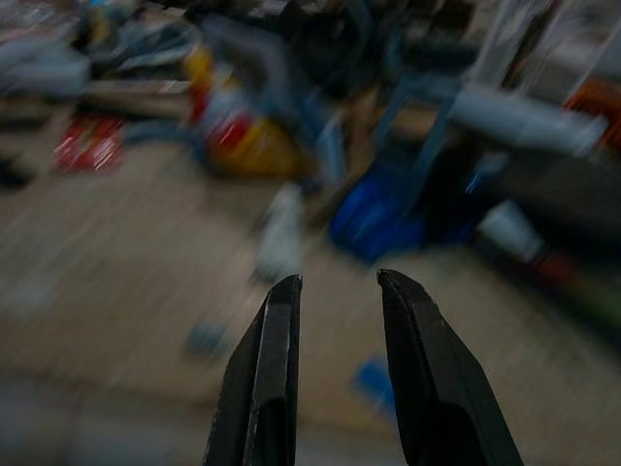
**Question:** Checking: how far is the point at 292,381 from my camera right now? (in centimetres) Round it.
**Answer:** Around 7 cm

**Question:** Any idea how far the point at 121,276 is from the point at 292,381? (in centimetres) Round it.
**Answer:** Around 18 cm

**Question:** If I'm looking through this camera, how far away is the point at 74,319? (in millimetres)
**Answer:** Around 189 mm

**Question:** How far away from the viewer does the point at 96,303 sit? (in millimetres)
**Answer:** Around 199 mm

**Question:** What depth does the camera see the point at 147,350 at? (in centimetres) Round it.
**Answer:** Around 18 cm

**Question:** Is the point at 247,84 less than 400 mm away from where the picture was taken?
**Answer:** Yes

